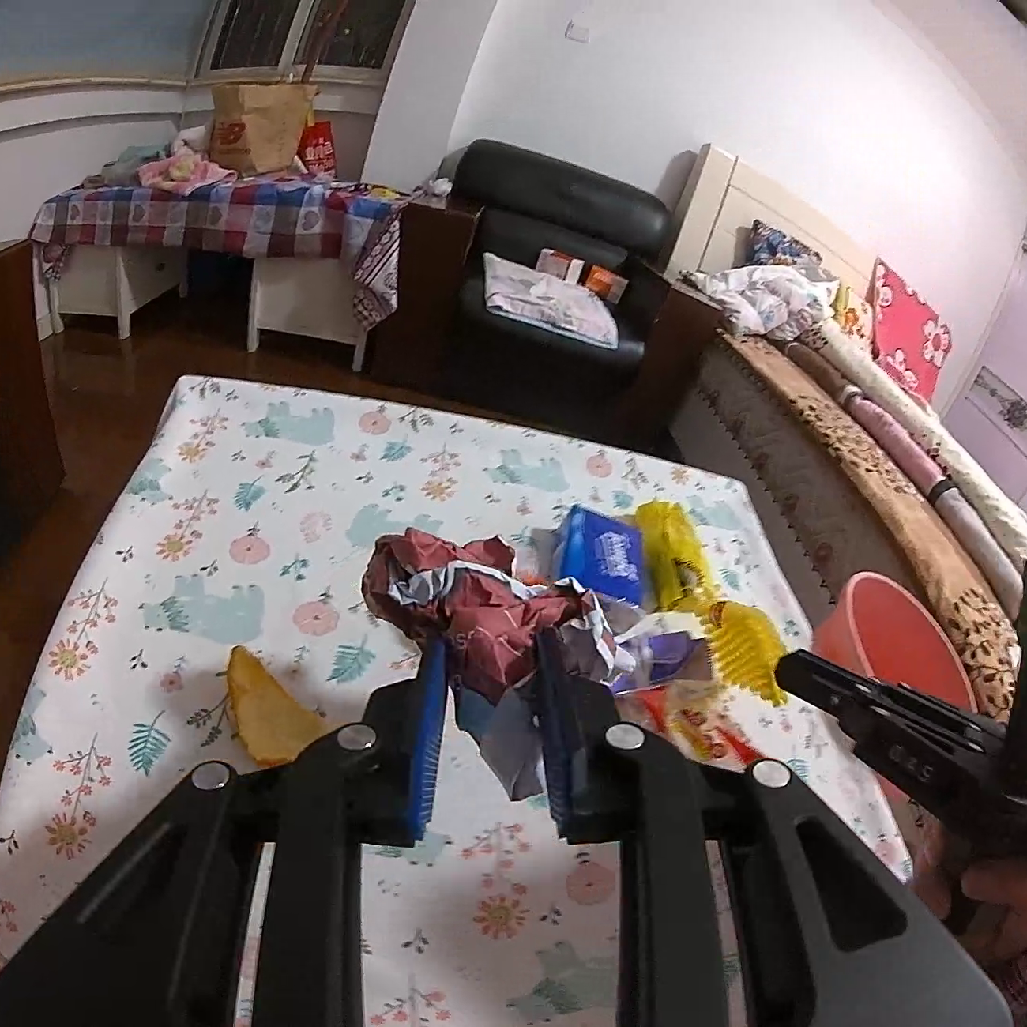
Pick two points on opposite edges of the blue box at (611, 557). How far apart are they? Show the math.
True size ≈ 5.6 cm
Opposite edges: (556, 539), (642, 567)
Apparent size = √((642 − 556)² + (567 − 539)²) = 90 px
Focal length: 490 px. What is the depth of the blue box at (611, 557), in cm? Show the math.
Depth = focal length × true size / apparent size = 490 × 5.6 / 90 = 30.5 cm
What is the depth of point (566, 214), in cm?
141.3
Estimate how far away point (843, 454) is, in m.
0.745
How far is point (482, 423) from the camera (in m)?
0.381
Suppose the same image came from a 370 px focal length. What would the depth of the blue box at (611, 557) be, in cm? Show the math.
Depth = focal length × true size / apparent size = 370 × 5.6 / 90 = 23.0 cm
